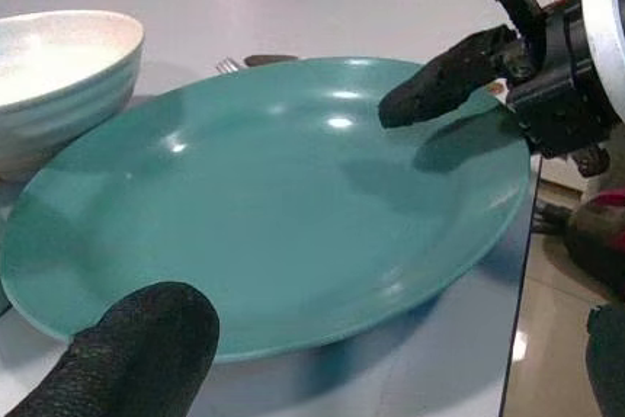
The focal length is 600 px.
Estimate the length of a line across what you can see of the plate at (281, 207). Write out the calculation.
Real size ≈ 22.5 cm
Edges: (0, 264), (527, 158)
Size in the image = sqrt((527 - 0)^2 + (264 - 158)^2) = 538 px
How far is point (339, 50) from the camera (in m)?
0.440
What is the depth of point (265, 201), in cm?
29.7
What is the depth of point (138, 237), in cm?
28.4
